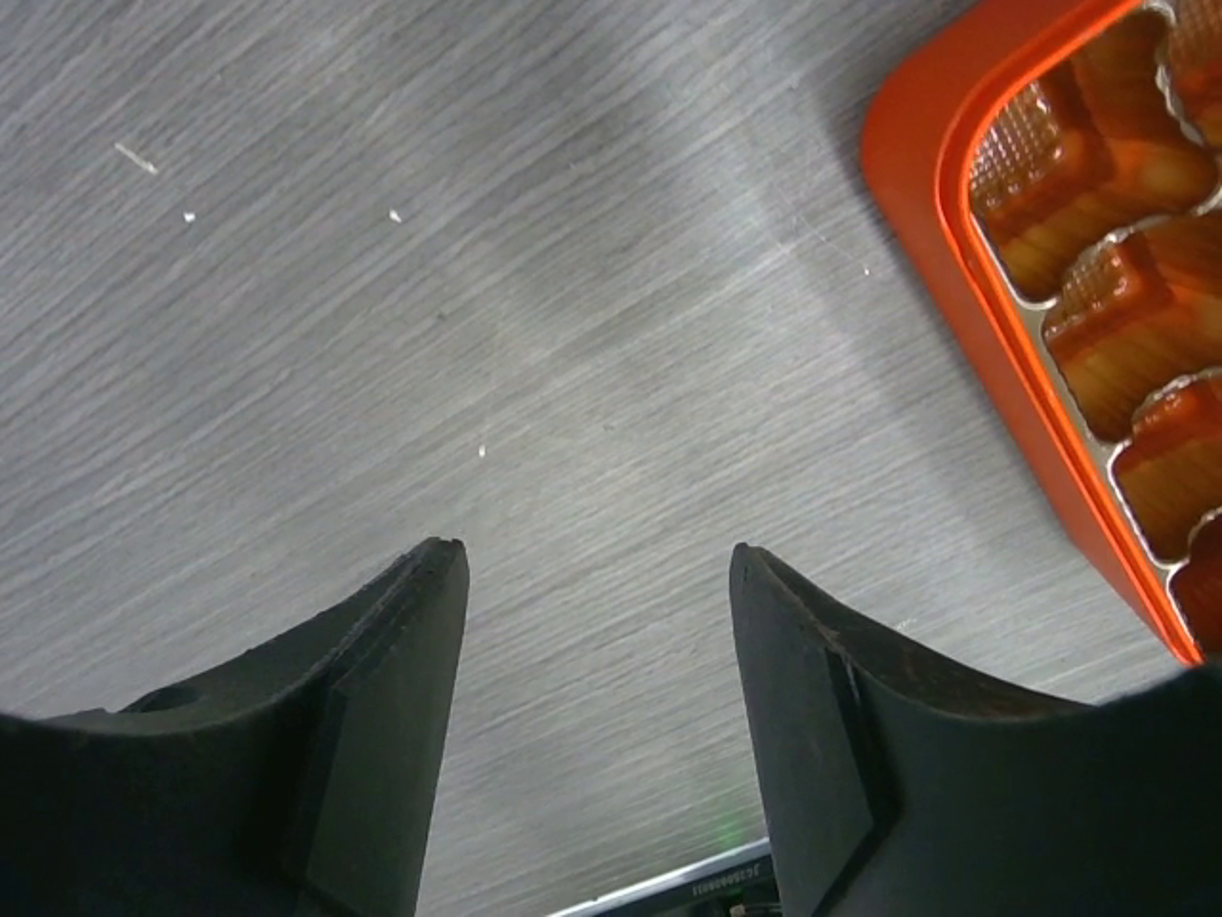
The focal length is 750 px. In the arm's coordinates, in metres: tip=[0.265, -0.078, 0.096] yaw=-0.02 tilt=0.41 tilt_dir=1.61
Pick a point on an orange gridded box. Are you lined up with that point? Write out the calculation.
Orange gridded box: pixel (1041, 148)
Where the gripper would land: (605, 398)
Offset right in the picture ≈ 0.108 m
Offset up in the picture ≈ 0.071 m
Picture right, in the arm's axes = (cos(yaw), sin(yaw)) = (cos(-0.02), sin(-0.02)) = (1.000, -0.020)
Picture up, in the arm's axes = (-sin(yaw), cos(yaw)) = (0.020, 1.000)
Move = offset right × picture right + offset up × picture up = 0.108 × (1.000, -0.020) + 0.071 × (0.020, 1.000) = (0.109, 0.069) m
Goal = tip + move = (0.265, -0.078) + (0.109, 0.069) = (0.374, -0.009) m
Length of the move = √(0.109² + 0.069²) = 0.129 m
Lined up (within 0.02 m)? 0.129 ≥ 0.02, so no
